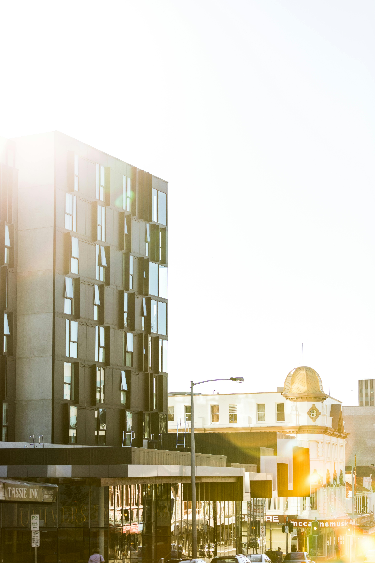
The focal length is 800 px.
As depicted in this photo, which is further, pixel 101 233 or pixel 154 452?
pixel 101 233

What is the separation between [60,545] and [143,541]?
5176 mm

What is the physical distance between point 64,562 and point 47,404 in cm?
1263

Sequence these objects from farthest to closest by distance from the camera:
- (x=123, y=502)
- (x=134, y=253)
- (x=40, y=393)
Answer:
(x=134, y=253), (x=40, y=393), (x=123, y=502)

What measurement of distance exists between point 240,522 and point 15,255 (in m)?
22.8

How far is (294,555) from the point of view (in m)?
44.7

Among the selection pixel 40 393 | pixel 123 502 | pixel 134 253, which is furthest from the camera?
pixel 134 253

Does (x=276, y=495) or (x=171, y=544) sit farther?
(x=276, y=495)

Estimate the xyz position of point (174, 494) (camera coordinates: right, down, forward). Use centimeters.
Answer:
(-69, 1126, 4212)

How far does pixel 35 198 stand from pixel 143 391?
15547 millimetres

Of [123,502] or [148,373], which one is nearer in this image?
[123,502]

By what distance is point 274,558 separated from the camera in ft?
190

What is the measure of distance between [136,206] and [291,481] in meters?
23.1

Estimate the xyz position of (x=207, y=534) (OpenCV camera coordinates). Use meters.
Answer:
(1.18, 14.67, 46.12)

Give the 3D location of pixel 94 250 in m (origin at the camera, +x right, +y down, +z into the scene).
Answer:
(-5.85, -1.97, 50.22)

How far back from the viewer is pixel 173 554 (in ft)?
133

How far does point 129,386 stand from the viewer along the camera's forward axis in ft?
172

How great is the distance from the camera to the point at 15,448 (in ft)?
123

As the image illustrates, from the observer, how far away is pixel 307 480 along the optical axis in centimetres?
6112

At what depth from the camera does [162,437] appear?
183 ft

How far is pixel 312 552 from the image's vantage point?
75438 millimetres

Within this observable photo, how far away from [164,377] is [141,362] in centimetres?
294

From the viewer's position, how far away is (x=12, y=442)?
44281 mm
